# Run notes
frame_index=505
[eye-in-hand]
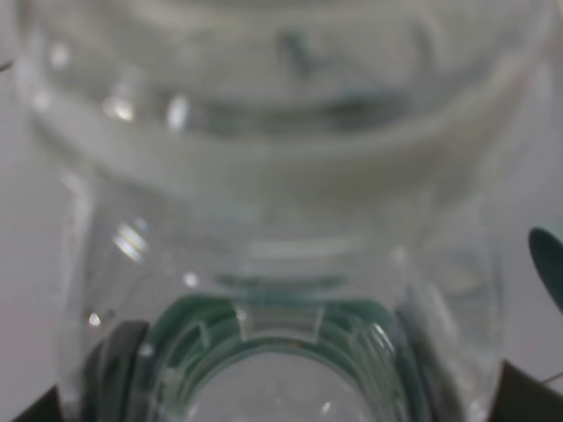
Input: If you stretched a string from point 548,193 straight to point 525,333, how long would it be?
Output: Looks like 10.1 centimetres.
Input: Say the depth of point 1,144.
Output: Looks like 33.7 centimetres.
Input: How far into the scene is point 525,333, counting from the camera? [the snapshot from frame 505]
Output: It's 38.6 centimetres away.
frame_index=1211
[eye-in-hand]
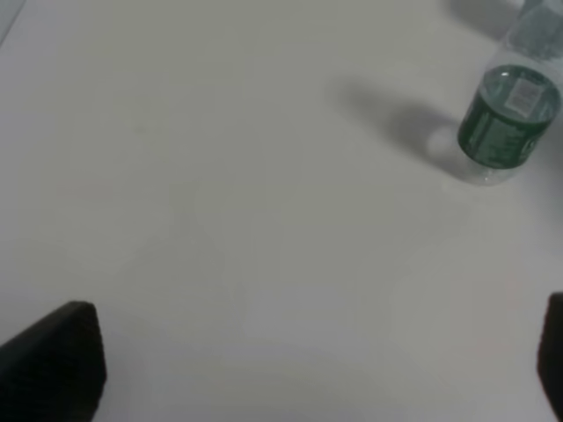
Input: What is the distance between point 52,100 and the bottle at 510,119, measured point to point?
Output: Around 33.7 centimetres.
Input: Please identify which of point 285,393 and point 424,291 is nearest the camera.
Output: Closer: point 285,393
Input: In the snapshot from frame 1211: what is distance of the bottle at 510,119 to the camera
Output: The bottle at 510,119 sits about 34.6 centimetres away.
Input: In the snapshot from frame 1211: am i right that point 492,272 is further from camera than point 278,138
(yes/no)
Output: no
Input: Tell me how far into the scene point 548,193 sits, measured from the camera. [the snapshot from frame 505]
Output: About 38.0 centimetres from the camera.
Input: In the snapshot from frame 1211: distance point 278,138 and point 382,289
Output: Approximately 14.8 centimetres.
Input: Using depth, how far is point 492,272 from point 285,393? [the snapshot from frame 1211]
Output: It comes to 16.1 centimetres.
